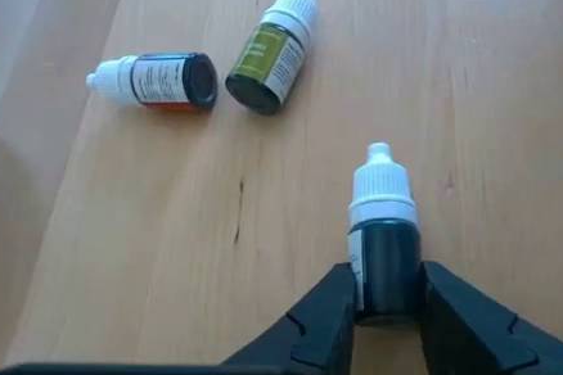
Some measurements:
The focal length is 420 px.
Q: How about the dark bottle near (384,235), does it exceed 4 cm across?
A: no
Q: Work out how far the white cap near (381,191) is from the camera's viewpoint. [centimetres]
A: 9.9 cm
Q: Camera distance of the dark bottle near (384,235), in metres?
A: 0.093 m
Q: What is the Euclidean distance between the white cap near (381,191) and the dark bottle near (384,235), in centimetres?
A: 1.2 cm
